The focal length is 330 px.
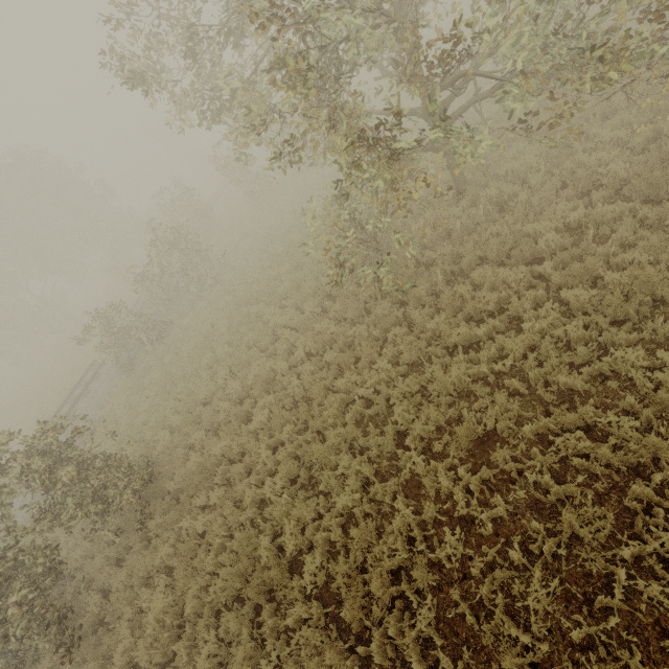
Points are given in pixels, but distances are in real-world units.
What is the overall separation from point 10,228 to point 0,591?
2724 cm

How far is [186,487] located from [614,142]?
1433 centimetres

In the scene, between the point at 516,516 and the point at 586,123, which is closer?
the point at 516,516

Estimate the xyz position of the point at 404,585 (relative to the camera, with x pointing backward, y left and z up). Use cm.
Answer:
(-500, -104, -376)

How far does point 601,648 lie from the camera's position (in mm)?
3732

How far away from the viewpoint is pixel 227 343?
43.1 feet

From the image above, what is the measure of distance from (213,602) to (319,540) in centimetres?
243

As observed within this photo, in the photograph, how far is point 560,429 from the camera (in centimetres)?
539

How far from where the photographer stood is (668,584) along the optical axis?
12.7 feet

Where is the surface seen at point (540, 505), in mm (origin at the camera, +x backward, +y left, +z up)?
(-4930, -3043, -2519)

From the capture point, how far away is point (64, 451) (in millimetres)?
7496

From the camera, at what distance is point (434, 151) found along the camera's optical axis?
918 cm

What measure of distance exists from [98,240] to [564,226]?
33.5 metres

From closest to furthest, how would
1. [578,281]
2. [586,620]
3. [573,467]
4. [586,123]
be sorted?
[586,620], [573,467], [578,281], [586,123]

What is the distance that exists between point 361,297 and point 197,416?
6325mm

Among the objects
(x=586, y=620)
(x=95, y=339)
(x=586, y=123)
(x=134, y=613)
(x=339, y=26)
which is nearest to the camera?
(x=586, y=620)

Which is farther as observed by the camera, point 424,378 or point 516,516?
point 424,378

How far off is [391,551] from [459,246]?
290 inches

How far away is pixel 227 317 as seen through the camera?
47.0 feet

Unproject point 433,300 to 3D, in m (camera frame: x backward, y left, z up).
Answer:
(-8.52, -2.52, 0.87)

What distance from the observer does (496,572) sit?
446 centimetres

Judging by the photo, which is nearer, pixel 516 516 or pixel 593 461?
pixel 593 461

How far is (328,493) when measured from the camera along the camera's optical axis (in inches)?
272
